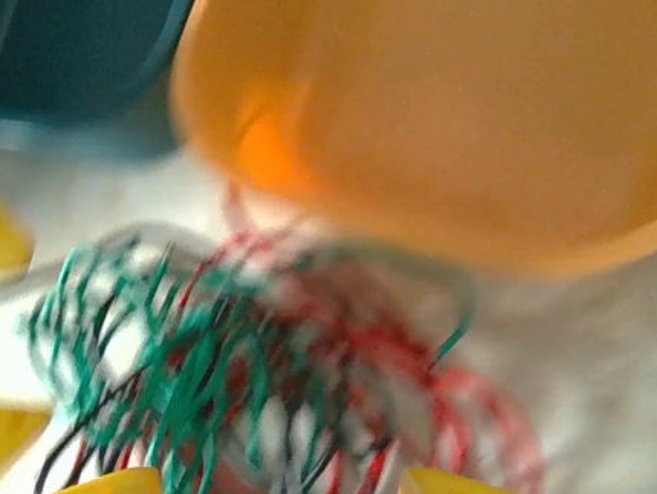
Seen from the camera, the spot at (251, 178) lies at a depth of 19 cm.
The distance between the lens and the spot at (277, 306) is 23 cm.
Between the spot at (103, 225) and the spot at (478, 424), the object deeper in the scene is the spot at (103, 225).
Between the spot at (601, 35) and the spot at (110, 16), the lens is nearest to the spot at (601, 35).
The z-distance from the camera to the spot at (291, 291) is 23 cm.
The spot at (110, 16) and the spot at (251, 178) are 16 cm apart.
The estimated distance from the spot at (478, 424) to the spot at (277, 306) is 8 cm.
